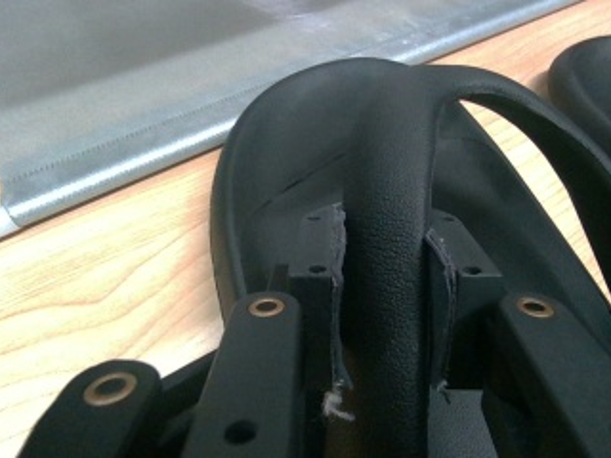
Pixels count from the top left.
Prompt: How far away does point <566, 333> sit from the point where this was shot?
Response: Approx. 6.1 centimeters.

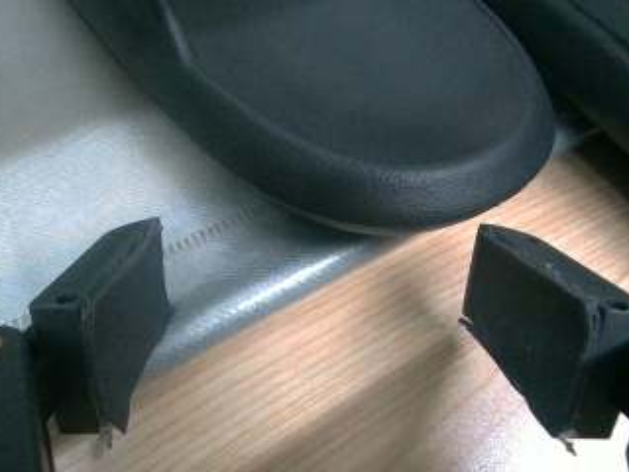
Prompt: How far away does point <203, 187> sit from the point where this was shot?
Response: Approx. 12.2 centimeters.

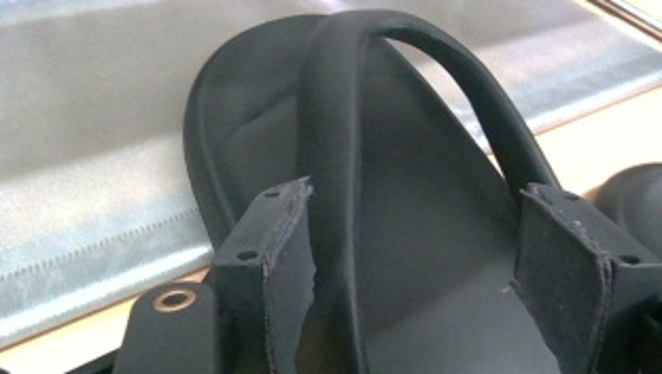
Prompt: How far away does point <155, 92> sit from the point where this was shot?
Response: Approx. 25.9 centimeters.

